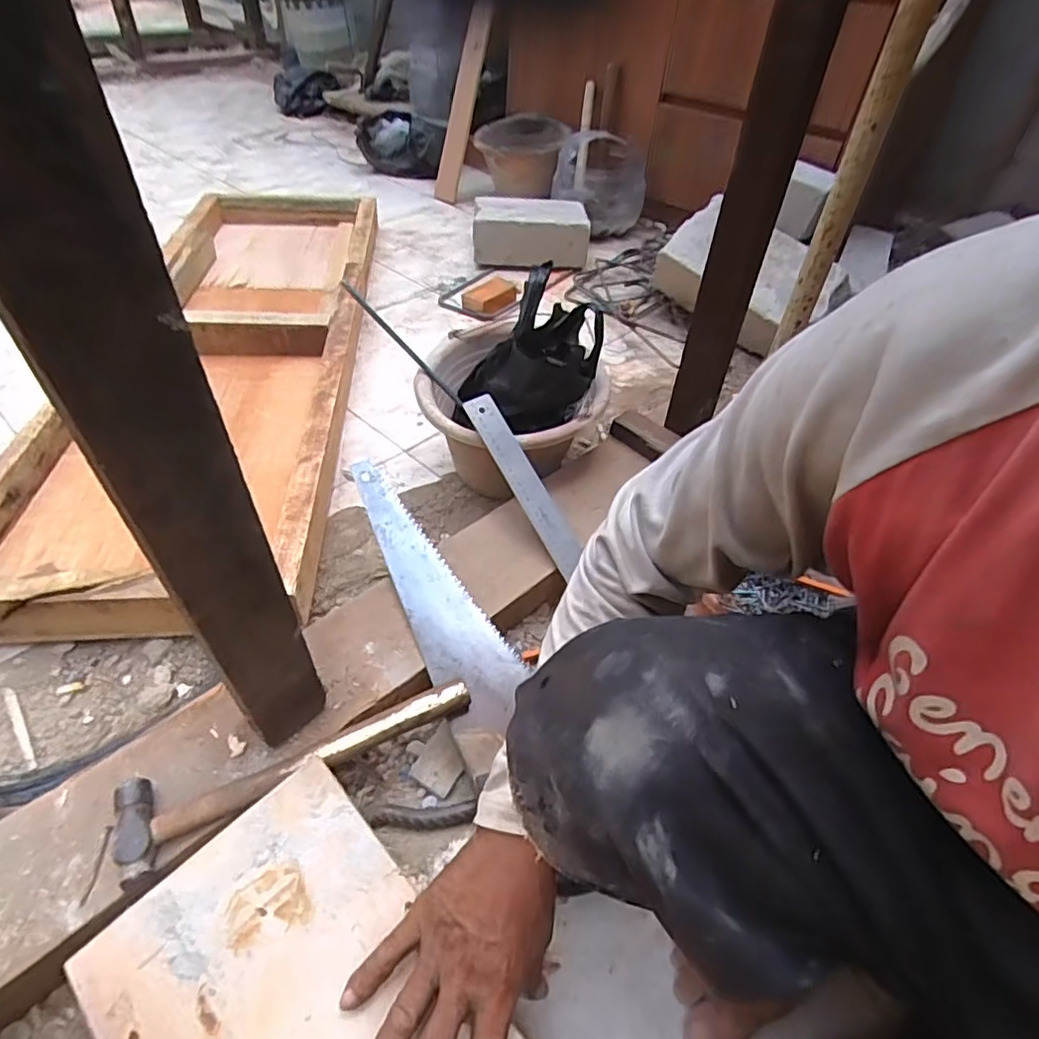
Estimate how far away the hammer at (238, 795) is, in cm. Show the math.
Edge pixels: (118, 870), (464, 683)
Real size across the view: about 33.9 cm
Size in pixels = sqrt((464 - 118)^2 + (870 - 683)^2) = 393 px
Focal length: about 600 px
Depth = focal length * real size / size in pixels = 600 * 33.9 / 393 = 51.8 cm
